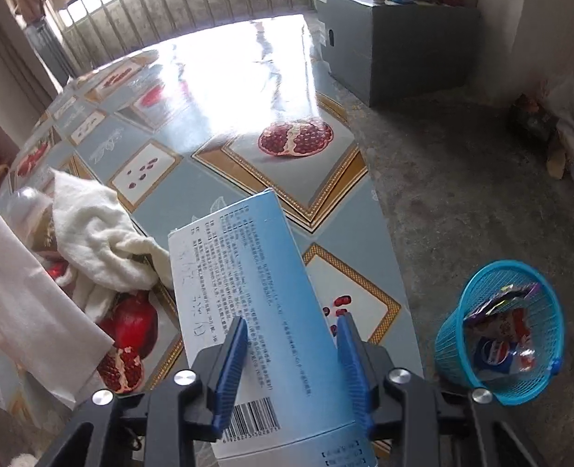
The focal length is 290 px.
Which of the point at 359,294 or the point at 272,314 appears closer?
the point at 272,314

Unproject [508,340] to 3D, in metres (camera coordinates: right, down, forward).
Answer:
(0.398, 0.182, 0.372)

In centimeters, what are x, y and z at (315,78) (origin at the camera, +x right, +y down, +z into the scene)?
(3.0, -17.0, 27.9)

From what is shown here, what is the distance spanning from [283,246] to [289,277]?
0.057 feet

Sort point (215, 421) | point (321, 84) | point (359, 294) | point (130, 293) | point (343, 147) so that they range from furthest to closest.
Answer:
1. point (321, 84)
2. point (343, 147)
3. point (130, 293)
4. point (359, 294)
5. point (215, 421)

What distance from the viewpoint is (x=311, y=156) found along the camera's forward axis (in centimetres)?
21.9

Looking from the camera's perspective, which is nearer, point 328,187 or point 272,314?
point 272,314

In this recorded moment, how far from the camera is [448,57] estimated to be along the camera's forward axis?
0.824 meters

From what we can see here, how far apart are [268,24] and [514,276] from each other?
612 millimetres

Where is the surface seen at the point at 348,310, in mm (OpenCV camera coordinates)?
(36, 44, 158)

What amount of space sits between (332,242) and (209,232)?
7.6 cm

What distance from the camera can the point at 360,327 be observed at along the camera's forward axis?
0.497 feet

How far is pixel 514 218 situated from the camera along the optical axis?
65.4cm

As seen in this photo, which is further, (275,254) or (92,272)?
(92,272)

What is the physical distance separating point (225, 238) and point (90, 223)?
0.127 m

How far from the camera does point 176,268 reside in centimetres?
14.9

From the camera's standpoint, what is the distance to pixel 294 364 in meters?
0.113

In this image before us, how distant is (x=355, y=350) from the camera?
0.303 feet

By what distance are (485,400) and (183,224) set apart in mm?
208

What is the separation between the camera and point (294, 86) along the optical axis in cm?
27.4

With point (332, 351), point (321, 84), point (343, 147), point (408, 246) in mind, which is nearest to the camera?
point (332, 351)

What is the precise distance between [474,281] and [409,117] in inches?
28.17

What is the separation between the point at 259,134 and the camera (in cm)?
24.1
